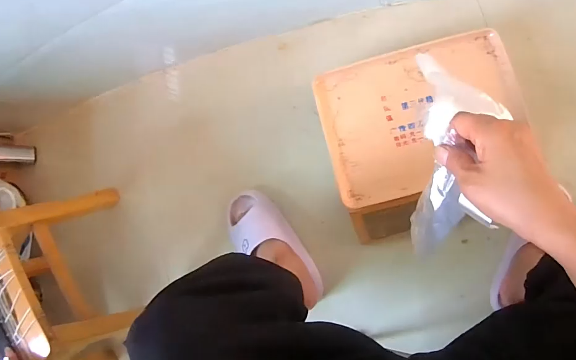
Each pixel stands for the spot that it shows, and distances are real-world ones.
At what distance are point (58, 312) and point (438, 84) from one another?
1.133 metres

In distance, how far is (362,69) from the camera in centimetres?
60.9

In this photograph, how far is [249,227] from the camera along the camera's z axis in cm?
72.2

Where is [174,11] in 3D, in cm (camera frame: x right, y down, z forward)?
(-20.9, -30.3, 62.5)

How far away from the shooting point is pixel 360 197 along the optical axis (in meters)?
0.598

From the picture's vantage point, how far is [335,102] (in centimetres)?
61.9

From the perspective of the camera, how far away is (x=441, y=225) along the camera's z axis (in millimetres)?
343

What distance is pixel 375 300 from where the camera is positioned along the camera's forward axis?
0.687 m

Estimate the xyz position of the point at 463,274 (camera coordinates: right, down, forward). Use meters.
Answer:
(0.339, 0.185, 0.672)

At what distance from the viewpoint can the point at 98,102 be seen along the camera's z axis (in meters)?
0.917

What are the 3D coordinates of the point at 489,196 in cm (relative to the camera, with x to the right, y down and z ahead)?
(14.7, 1.3, 25.1)

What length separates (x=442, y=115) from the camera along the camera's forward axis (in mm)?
320

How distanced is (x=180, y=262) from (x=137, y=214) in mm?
166

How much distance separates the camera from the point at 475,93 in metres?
0.351
